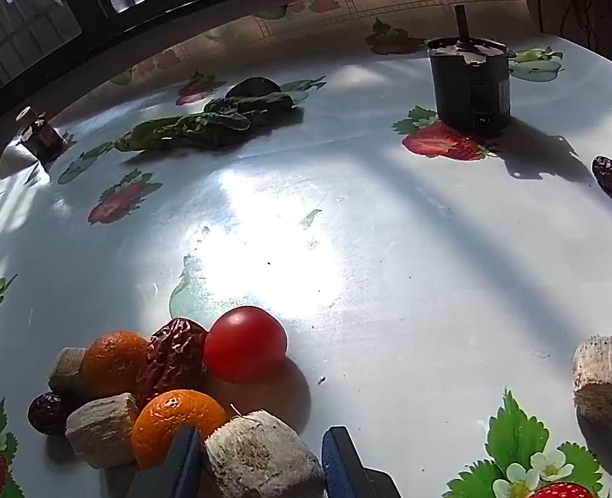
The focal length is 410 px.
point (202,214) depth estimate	26.6 cm
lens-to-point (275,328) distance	15.1 cm
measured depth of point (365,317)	17.0 cm
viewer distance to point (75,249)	28.6 cm
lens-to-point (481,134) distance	26.3 cm
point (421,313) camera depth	16.4 cm
